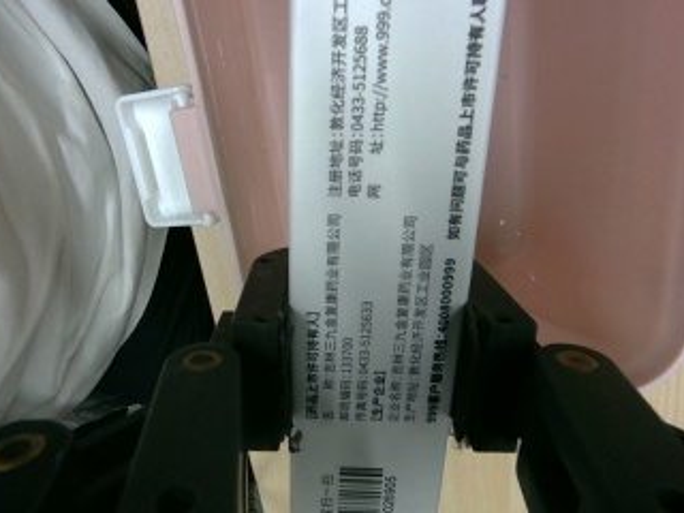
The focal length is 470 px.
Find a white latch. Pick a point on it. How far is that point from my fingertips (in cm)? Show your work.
Where the fingertips would meet: pixel (356, 283), depth ~ 11.2 cm
White latch: pixel (165, 184), depth ~ 16.4 cm
Forward = object depth - fingertip depth = 16.4 - 11.2 = 5.2 cm
Right of the fingertips ~ -6.3 cm
Down from the fingertips ~ -3.2 cm
Straight-line distance = sqrt(forward**2 + right**2 + down**2) = sqrt(5.2**2 + (-6.3)**2 + (-3.2)**2) = 8.8 cm
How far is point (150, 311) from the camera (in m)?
0.358
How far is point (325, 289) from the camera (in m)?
0.079
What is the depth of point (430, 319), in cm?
8.0
